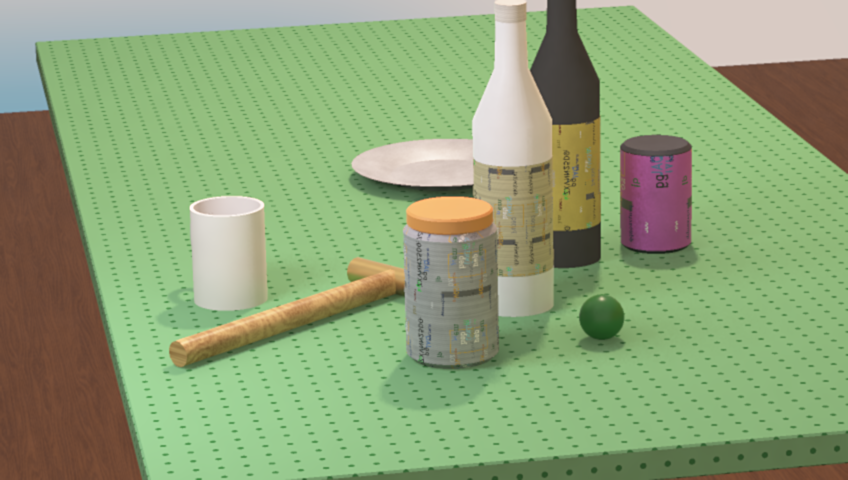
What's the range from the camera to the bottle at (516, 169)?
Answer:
About 2.73 metres.
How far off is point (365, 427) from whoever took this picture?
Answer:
About 2.48 metres.
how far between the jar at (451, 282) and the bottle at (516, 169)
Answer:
About 0.18 metres.
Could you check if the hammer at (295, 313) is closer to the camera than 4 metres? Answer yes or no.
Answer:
Yes.
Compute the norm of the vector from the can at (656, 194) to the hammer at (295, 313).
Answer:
About 0.43 metres.
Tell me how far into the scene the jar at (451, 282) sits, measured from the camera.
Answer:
About 2.60 metres.
